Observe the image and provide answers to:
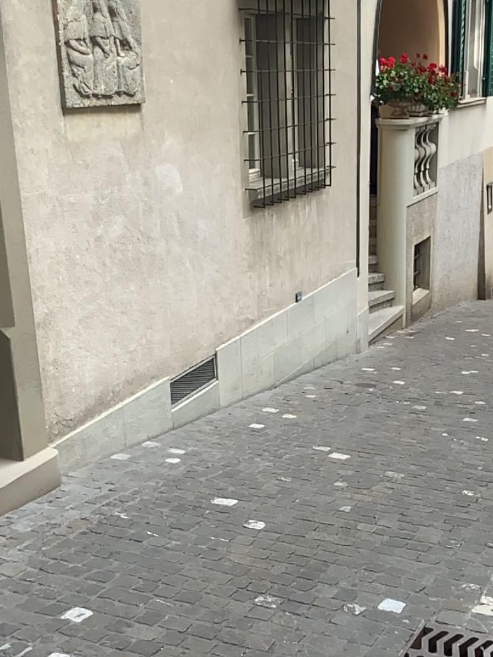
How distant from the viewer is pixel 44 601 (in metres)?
3.72

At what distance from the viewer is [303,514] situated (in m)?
4.76

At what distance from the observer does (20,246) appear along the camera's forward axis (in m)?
4.91

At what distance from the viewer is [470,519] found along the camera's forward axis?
15.6 feet

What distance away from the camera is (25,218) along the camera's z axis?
16.5 ft

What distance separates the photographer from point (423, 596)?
389 cm

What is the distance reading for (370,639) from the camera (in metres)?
3.50
